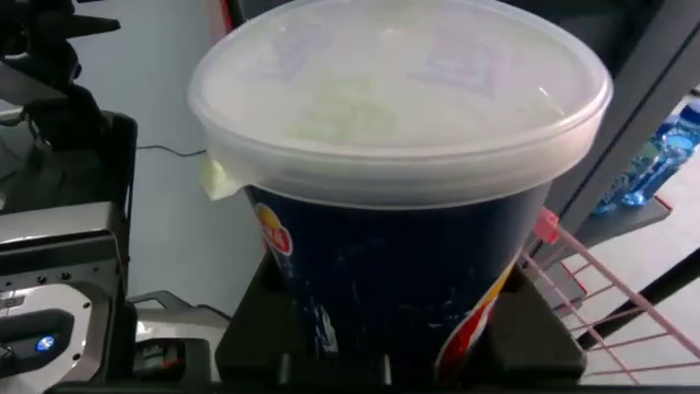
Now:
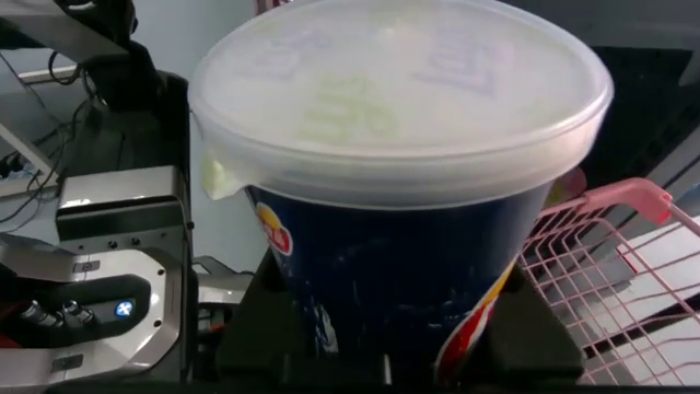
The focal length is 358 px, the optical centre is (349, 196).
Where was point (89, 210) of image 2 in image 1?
[19, 247]
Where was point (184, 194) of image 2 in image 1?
[119, 228]
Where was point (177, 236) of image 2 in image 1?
[110, 270]
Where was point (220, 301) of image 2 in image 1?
[173, 336]
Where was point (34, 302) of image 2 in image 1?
out of view
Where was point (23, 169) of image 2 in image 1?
out of view
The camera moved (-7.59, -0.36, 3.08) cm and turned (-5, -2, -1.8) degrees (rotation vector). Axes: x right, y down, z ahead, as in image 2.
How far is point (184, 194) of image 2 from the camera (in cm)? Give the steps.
Match in image 1: (119, 228)
Lens distortion: small
Without the rotation = (119, 228) rotated by (5, 2, 1.8) degrees = (137, 189)
Shift in x = 137 - 184 = -47 px
Pixels from centre = 137 - 349 = -212 px
Depth = (focal length × move right - pixels from centre × move ahead) / shift = (358 × (-7.59) - (-212) × 3.08) / (-47) = (-2717.22 - (-652.96)) / (-47) = -2064.26 / (-47) = 43.9 cm
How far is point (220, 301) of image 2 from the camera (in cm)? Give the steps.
Match in image 1: (173, 336)
Lens distortion: small
Without the rotation = (173, 336) rotated by (5, 2, 1.8) degrees = (189, 294)
Shift in x = 189 - 220 = -31 px
Pixels from centre = 189 - 349 = -160 px
Depth = (focal length × move right - pixels from centre × move ahead) / shift = (358 × (-7.59) - (-160) × 3.08) / (-31) = (-2717.22 - (-492.8)) / (-31) = -2224.42 / (-31) = 71.8 cm
